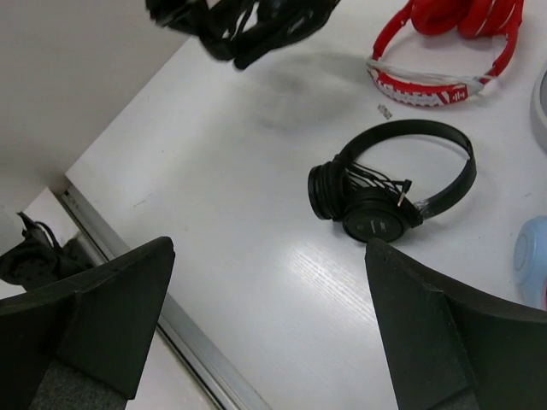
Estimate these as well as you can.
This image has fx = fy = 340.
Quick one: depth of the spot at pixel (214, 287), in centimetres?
44.3 centimetres
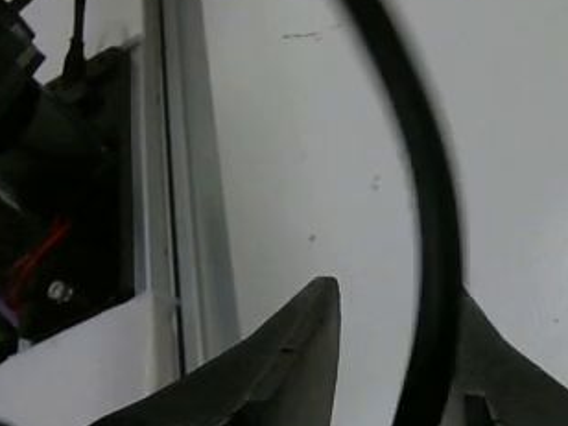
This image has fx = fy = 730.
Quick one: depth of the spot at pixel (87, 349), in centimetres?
38.7 centimetres
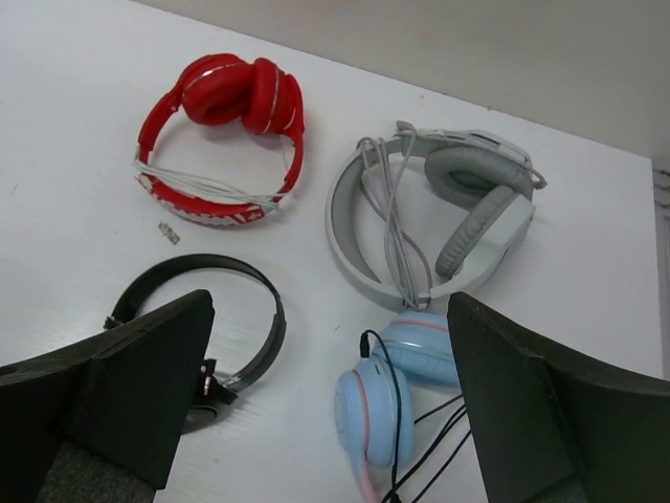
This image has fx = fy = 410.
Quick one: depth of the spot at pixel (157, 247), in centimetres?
42.8 centimetres
